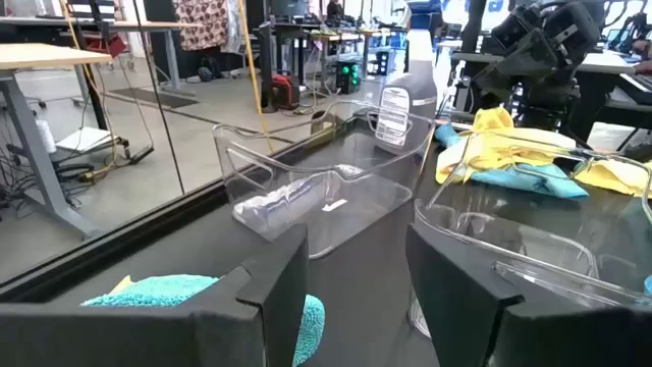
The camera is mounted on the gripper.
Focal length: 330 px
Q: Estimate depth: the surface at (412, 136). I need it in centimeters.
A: 59 centimeters.
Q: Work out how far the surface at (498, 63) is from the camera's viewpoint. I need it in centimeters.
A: 48 centimeters.
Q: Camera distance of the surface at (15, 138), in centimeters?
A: 205 centimeters.
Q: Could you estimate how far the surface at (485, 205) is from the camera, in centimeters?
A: 45 centimeters.
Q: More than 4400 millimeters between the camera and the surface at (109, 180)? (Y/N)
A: N.
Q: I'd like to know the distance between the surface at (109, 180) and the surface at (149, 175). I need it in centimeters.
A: 26 centimeters.
